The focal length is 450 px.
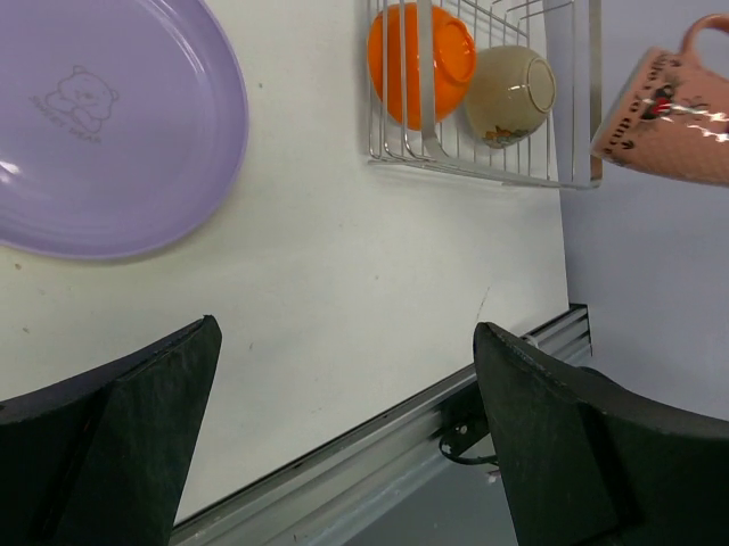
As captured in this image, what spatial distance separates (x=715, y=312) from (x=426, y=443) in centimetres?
45.5

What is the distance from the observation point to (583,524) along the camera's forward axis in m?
0.076

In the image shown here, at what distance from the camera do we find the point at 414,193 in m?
0.480

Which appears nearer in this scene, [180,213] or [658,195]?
[180,213]

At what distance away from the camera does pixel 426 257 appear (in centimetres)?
49.7

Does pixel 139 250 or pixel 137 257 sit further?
pixel 137 257

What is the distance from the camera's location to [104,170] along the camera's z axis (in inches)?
11.04

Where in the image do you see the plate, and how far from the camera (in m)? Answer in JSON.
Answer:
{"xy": [103, 125], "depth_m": 0.280}

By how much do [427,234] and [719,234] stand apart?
414 mm

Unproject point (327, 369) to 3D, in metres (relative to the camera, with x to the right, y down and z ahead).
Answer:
(-0.033, 0.086, 0.412)

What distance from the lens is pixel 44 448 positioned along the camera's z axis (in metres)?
0.069

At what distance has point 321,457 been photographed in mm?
407

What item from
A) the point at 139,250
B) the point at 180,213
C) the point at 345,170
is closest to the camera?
the point at 139,250

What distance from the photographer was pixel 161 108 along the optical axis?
0.301 metres

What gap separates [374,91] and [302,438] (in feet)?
1.111

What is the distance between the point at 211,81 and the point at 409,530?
478mm

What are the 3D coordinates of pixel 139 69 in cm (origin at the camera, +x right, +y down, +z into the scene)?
(-14.8, -13.7, 29.3)

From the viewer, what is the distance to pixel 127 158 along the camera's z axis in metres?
0.289
